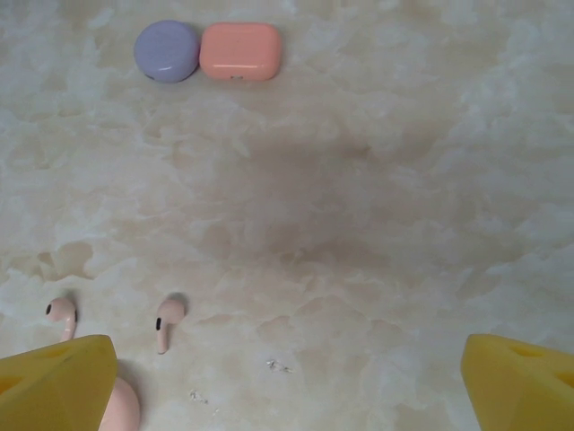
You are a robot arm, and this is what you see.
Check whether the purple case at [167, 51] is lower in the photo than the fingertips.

no

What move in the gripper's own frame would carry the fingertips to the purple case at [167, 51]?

left by 8.8 cm / up by 7.1 cm / forward by 21.7 cm

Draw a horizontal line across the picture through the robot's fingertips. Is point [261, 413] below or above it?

below

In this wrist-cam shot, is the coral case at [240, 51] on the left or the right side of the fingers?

left

